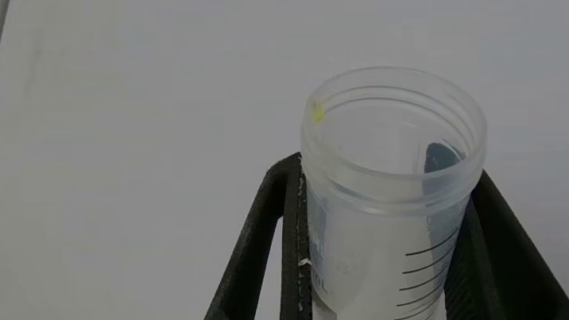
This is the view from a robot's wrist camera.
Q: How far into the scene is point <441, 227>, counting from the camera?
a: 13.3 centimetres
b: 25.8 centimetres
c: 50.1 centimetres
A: a
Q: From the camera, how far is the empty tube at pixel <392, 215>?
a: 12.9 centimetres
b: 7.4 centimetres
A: a
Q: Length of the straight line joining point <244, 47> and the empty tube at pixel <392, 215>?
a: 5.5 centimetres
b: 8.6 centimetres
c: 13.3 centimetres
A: c
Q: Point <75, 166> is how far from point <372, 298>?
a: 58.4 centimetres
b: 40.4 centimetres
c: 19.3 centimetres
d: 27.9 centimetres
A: c
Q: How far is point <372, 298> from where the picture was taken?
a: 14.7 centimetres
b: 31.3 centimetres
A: a
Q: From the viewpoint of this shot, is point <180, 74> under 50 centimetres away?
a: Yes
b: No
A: a
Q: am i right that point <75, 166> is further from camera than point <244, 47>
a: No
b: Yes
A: b
